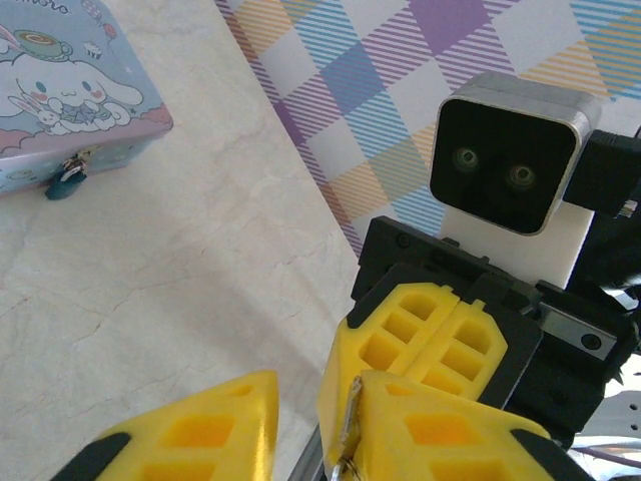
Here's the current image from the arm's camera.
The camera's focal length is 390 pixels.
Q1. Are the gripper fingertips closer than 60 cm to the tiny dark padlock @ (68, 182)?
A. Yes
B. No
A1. A.

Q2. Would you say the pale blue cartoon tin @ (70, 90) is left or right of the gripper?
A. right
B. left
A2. B.

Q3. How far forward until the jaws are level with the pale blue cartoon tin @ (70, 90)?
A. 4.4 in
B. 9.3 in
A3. B.

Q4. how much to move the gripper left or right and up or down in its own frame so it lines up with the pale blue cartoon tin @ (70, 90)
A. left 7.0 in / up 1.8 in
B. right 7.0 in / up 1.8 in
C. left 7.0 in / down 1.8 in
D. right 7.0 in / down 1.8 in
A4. A.

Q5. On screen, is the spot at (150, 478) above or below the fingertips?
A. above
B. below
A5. B.

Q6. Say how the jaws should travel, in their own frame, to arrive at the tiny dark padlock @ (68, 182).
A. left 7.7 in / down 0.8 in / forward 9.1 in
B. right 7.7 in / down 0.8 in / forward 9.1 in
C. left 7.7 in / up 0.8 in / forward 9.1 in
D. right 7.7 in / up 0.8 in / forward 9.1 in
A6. A.

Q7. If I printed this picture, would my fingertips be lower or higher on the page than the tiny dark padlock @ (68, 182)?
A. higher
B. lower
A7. B.

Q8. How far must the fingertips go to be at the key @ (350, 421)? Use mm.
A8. 10 mm

